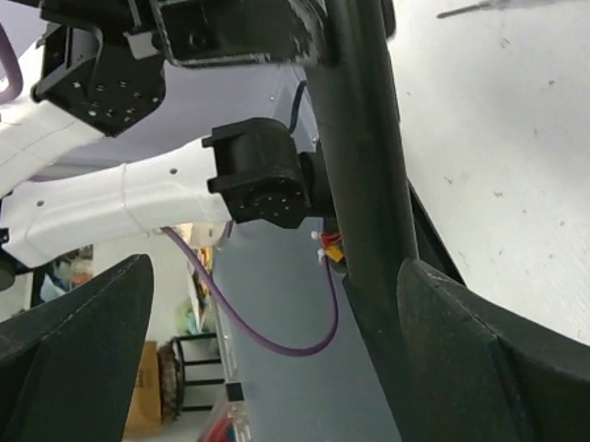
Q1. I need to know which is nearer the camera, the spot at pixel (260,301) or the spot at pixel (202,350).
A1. the spot at pixel (260,301)

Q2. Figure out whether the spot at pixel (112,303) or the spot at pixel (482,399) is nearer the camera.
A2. the spot at pixel (482,399)

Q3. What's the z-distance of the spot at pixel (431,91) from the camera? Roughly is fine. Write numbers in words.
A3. four hundred twenty-three millimetres

